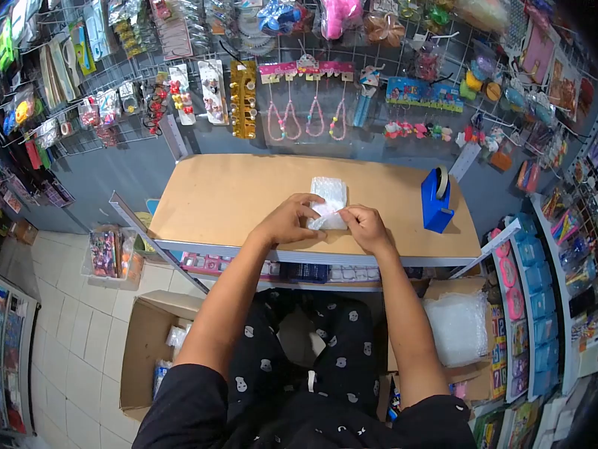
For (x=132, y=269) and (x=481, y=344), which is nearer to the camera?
(x=481, y=344)

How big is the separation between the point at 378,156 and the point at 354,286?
0.400 meters

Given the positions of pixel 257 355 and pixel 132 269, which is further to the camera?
pixel 132 269

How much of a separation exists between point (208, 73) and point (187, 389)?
60.9 centimetres

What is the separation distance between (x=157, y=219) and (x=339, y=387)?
2.086 feet

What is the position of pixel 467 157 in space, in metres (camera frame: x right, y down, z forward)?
(0.529, -0.207, 0.553)

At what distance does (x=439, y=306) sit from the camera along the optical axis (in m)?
0.619

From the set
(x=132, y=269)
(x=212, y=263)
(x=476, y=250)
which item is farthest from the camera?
(x=132, y=269)

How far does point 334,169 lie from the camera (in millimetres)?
599

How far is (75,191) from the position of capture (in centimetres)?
91.7

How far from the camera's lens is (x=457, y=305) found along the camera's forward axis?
2.026 ft

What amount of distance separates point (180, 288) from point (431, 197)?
4.242 feet

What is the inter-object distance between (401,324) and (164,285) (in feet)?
4.041

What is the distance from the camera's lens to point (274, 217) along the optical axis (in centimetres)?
45.3

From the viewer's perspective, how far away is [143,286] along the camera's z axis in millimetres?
1112

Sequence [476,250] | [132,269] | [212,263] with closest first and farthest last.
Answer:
[476,250] < [212,263] < [132,269]

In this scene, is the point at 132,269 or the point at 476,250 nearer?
the point at 476,250

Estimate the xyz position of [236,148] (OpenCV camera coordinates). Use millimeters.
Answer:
(-188, -234, 663)

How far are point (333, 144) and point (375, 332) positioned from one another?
58.2 cm

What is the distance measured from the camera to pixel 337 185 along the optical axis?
21.70 inches

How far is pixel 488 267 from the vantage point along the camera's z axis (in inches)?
44.25

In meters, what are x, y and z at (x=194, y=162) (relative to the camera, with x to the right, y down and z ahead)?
(-0.301, -0.182, 0.603)

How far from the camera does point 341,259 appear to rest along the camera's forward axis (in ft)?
2.286
